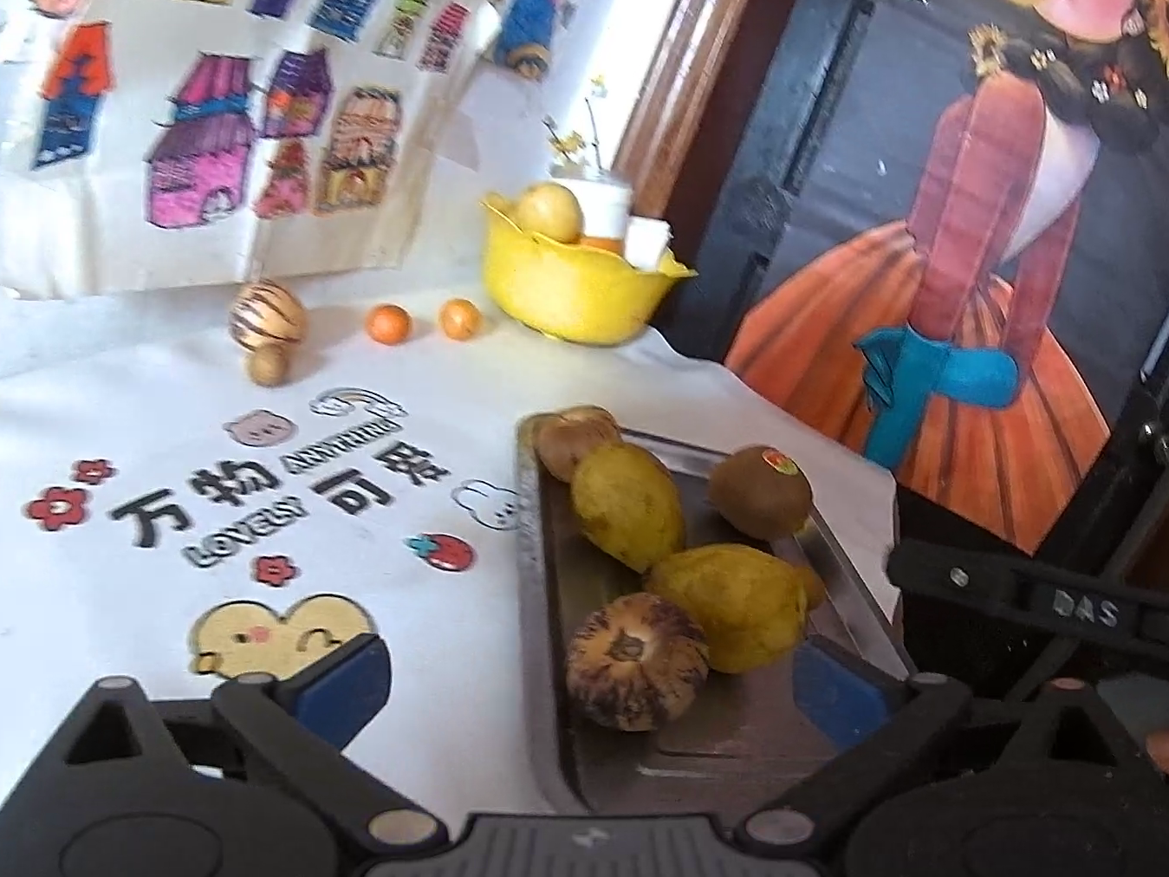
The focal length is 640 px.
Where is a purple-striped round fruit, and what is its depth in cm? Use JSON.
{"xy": [636, 673], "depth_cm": 20.8}
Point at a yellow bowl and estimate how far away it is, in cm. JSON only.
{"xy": [575, 290], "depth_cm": 54.0}
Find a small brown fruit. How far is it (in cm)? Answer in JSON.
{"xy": [268, 366], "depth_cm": 34.1}
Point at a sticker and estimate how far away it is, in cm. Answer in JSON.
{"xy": [780, 462], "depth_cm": 37.7}
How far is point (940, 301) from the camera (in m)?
0.78
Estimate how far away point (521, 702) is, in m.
0.23
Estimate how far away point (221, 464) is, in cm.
27.4
